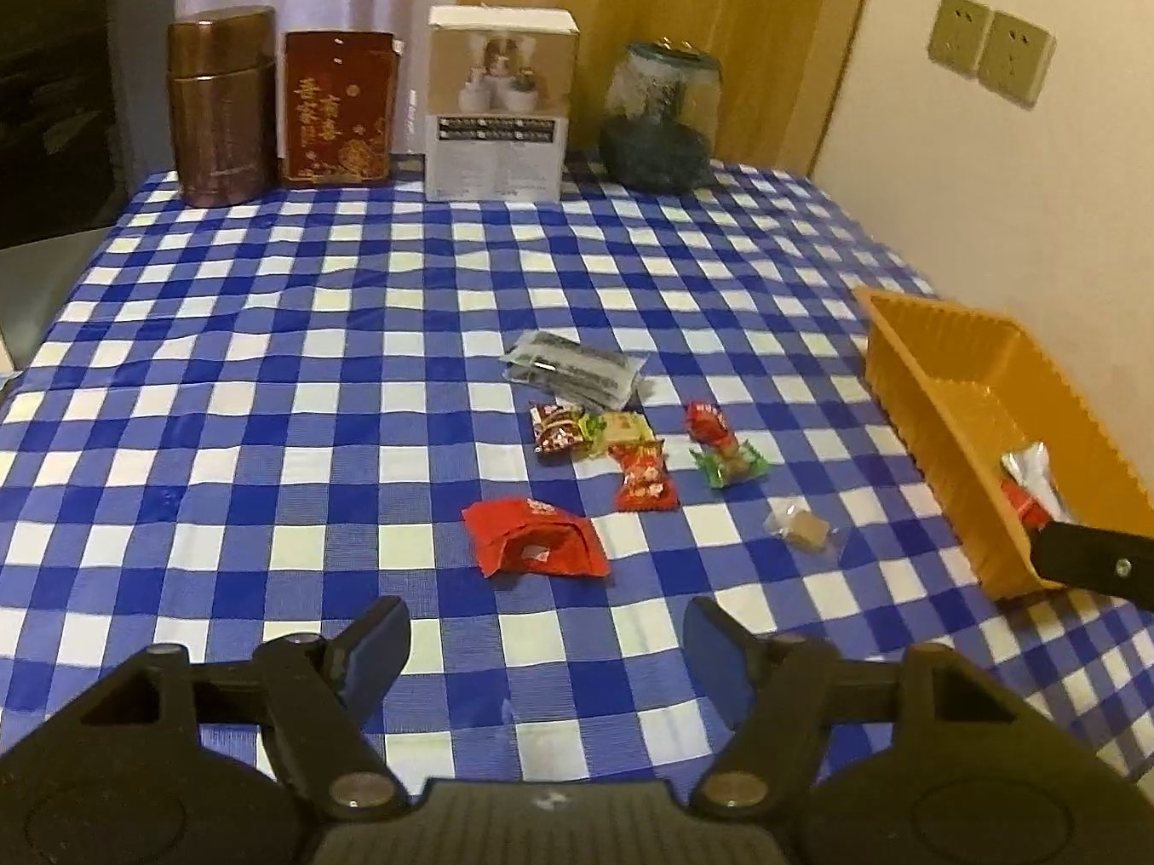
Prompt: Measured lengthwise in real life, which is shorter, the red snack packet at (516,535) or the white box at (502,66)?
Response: red snack packet

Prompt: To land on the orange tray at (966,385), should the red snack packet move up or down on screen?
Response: up

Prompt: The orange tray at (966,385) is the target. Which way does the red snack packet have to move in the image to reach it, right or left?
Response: right

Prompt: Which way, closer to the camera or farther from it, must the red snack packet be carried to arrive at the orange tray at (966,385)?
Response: farther

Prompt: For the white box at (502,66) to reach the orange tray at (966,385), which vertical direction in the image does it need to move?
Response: down

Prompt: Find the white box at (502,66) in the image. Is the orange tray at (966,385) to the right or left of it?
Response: right

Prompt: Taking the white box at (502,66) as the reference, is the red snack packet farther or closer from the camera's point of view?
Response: closer

